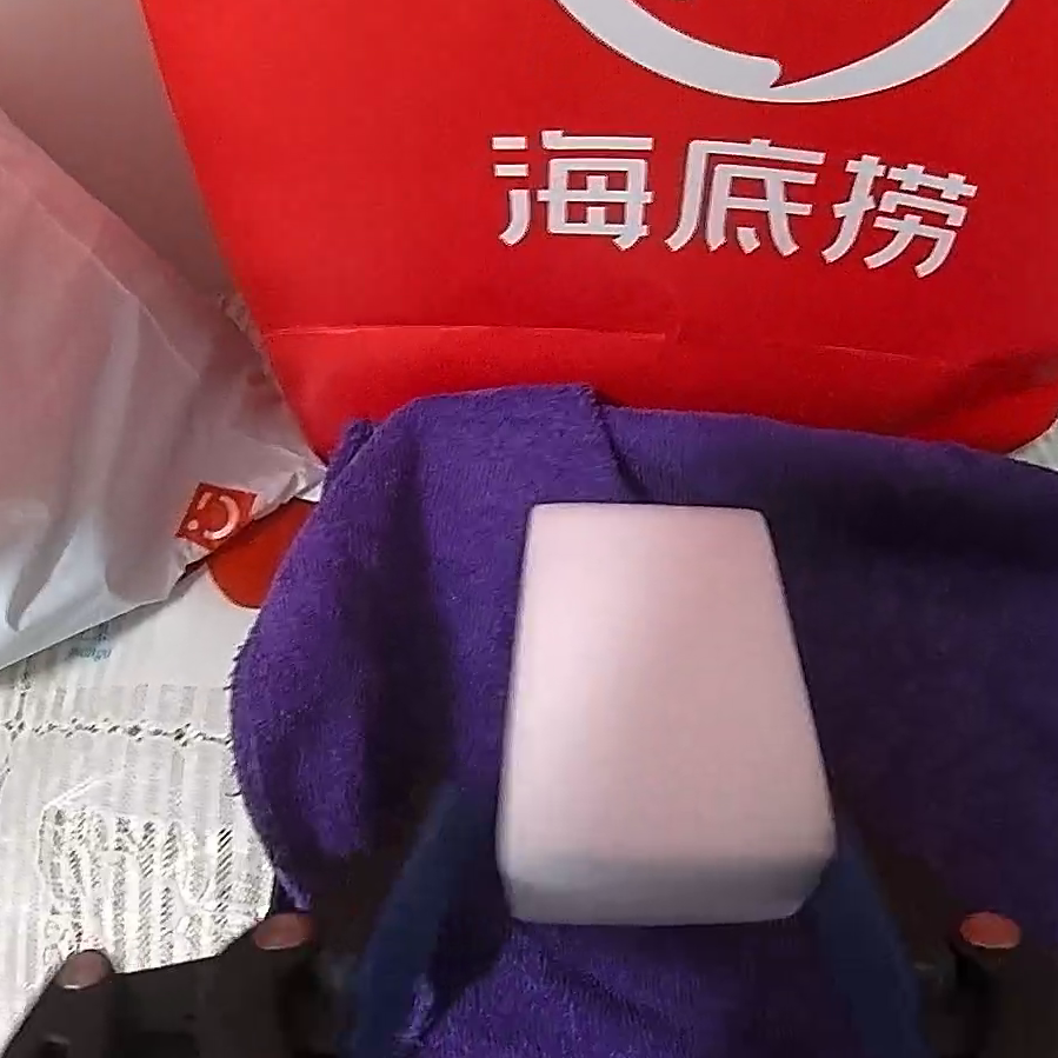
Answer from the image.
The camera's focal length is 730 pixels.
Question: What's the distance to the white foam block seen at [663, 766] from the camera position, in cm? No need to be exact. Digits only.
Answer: 11

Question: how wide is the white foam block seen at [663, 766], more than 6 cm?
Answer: No

